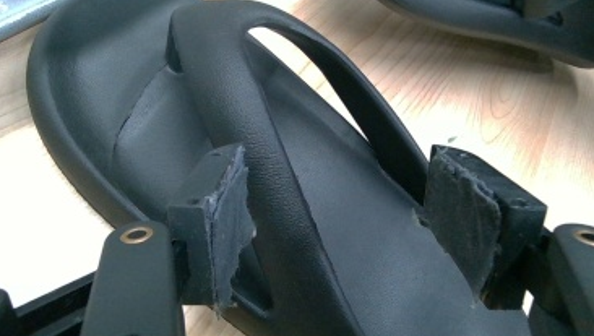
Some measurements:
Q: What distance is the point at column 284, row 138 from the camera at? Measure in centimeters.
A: That's 17 centimeters.
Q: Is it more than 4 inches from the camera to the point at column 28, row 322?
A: no
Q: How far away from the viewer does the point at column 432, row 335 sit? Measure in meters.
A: 0.15 meters from the camera.
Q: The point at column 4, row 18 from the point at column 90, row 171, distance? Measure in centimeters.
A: It comes to 9 centimeters.
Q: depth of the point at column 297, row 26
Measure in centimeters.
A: The camera is 15 centimeters from the point at column 297, row 26.
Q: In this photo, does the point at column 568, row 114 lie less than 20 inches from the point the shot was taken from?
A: yes
